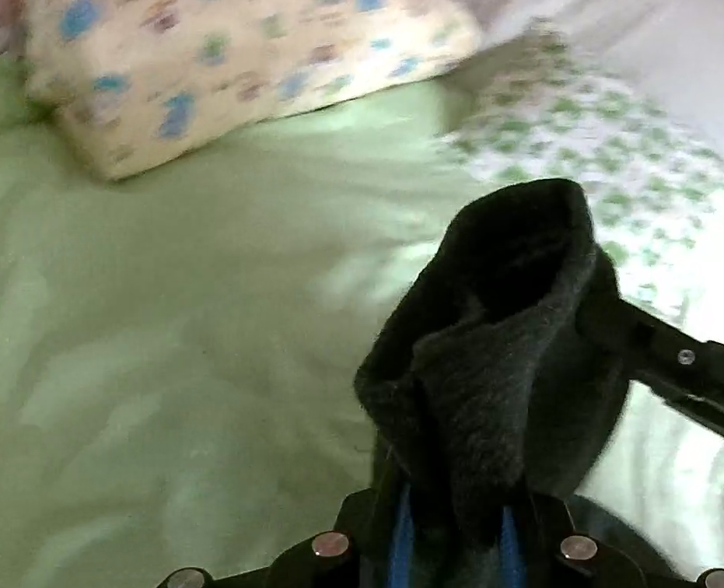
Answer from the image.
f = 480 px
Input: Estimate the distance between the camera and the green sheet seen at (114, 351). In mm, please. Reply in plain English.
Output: The green sheet seen at (114, 351) sits 231 mm from the camera.
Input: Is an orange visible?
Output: no
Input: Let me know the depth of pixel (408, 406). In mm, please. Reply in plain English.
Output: The distance from the camera to pixel (408, 406) is 91 mm.
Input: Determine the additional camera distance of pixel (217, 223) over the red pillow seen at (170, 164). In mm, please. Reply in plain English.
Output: I can't tell, because I don't see any red pillow.
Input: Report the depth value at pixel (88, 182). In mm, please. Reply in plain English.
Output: The camera sees pixel (88, 182) at a depth of 293 mm.
